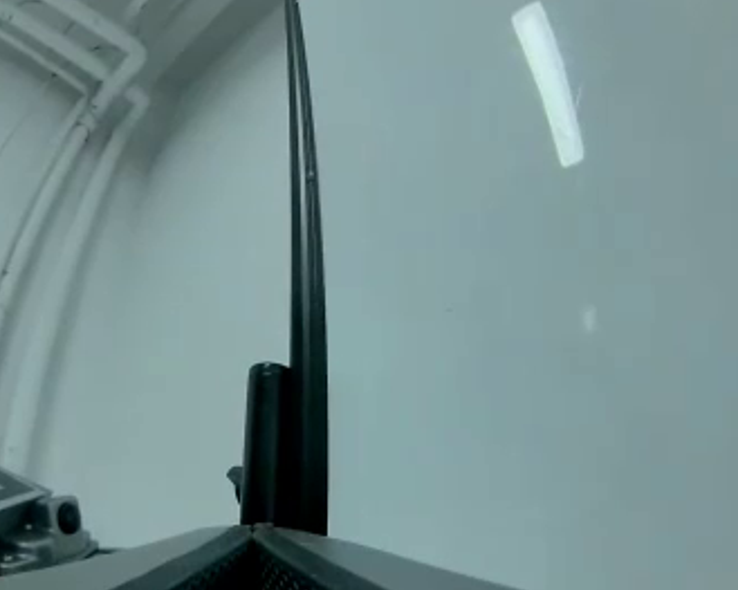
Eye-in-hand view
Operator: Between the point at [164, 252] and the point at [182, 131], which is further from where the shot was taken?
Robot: The point at [182, 131]
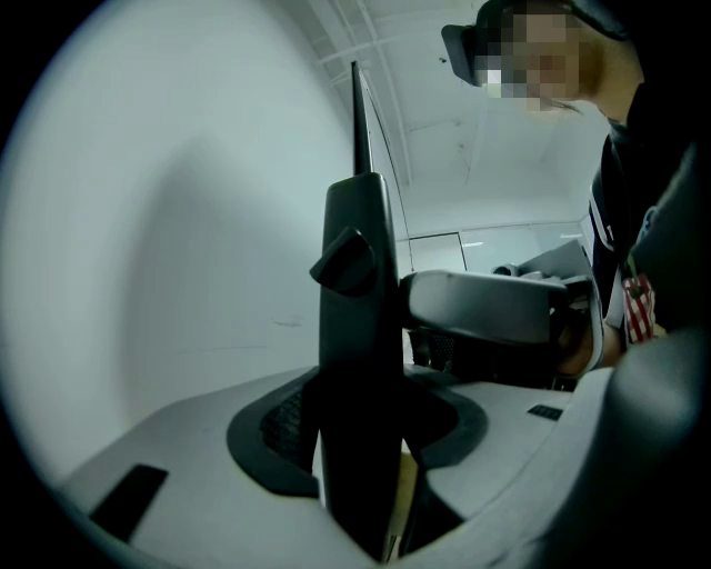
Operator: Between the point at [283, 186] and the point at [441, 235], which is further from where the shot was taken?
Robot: The point at [441, 235]
